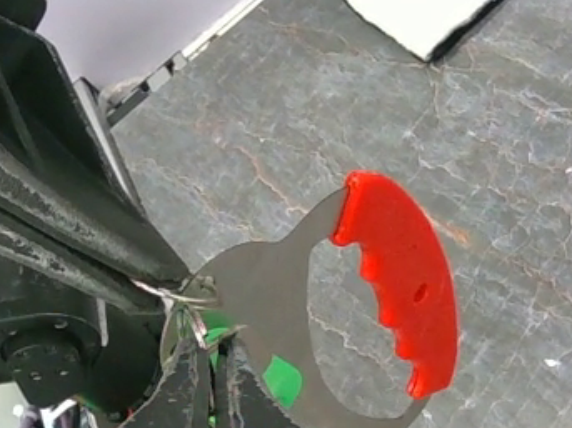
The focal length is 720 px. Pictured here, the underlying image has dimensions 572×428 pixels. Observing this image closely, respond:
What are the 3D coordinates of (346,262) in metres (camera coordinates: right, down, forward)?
(0.034, 0.029, 0.432)

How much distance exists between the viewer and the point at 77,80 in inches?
26.02

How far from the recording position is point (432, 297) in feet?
0.761

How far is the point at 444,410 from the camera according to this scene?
363 millimetres

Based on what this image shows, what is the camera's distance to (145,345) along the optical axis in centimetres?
42.9

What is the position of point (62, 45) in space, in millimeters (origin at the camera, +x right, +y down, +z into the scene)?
(-198, -147, 631)

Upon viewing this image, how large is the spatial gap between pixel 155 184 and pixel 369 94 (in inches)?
6.82

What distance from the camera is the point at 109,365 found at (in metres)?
0.398

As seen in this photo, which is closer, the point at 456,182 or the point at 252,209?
the point at 456,182

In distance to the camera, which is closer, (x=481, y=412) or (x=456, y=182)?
(x=481, y=412)

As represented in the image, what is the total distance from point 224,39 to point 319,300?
25.9 centimetres

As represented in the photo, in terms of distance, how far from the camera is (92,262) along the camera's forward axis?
0.149m

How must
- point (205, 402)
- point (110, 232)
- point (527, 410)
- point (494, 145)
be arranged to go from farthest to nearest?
point (494, 145) → point (527, 410) → point (110, 232) → point (205, 402)

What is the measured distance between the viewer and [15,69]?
6.88 inches

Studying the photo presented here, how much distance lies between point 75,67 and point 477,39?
14.22 inches

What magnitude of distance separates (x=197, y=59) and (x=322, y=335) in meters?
0.281

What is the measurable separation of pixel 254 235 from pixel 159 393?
36.9cm

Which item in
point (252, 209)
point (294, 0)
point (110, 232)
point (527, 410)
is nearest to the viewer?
point (110, 232)

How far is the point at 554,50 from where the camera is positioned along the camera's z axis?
0.437 metres

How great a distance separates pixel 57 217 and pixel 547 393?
27.7 centimetres

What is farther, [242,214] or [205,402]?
[242,214]

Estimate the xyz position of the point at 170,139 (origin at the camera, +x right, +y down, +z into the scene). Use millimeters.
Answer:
(-91, -58, 563)

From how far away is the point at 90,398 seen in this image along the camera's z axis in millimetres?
406
